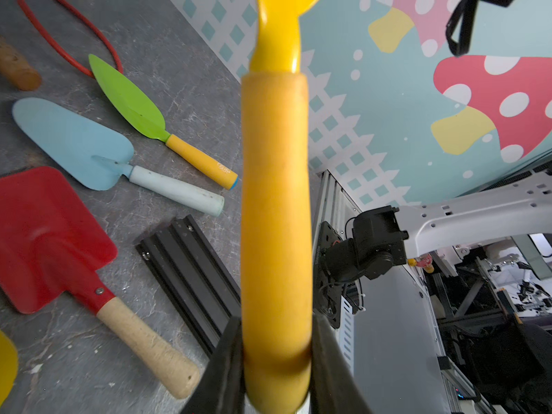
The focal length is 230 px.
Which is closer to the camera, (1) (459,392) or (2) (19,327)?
(2) (19,327)

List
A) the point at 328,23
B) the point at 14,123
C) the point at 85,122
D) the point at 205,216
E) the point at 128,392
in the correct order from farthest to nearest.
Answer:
the point at 328,23 → the point at 205,216 → the point at 85,122 → the point at 14,123 → the point at 128,392

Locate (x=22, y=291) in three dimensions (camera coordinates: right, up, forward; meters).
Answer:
(-0.174, -0.054, 0.159)

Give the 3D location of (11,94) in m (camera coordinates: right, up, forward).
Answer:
(-0.243, 0.097, 0.207)

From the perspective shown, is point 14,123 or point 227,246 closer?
point 14,123

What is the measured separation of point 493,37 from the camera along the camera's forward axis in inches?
17.57

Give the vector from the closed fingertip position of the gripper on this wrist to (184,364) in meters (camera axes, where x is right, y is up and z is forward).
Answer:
(-0.070, -0.065, 0.084)

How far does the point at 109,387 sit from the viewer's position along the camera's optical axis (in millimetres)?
173

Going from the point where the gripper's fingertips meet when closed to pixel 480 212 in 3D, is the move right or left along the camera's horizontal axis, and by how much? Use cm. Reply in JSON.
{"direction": "right", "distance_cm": 28.9}

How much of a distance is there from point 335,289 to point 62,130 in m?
0.423

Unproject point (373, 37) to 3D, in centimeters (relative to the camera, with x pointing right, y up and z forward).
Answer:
(21.2, 34.5, 49.5)

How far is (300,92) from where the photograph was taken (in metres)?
0.064

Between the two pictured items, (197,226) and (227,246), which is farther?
(227,246)

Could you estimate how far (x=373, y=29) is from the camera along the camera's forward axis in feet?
1.601

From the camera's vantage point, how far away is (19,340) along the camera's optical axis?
0.499 feet

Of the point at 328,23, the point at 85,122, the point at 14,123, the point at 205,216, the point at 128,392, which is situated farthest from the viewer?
the point at 328,23

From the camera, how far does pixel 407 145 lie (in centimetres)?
59.5

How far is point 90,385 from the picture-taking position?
0.167m

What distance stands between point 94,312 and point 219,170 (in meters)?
0.200

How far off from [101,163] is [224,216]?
0.495 feet

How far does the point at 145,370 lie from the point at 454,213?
0.413 m

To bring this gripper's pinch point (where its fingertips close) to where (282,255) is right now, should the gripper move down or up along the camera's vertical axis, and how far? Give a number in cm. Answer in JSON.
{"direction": "up", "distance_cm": 3.4}

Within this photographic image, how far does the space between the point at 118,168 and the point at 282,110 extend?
0.245 metres

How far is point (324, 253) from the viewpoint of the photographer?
438 mm

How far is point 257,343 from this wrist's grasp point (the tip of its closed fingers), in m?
0.026

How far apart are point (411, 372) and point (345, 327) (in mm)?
240

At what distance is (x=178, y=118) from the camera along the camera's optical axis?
0.346 m
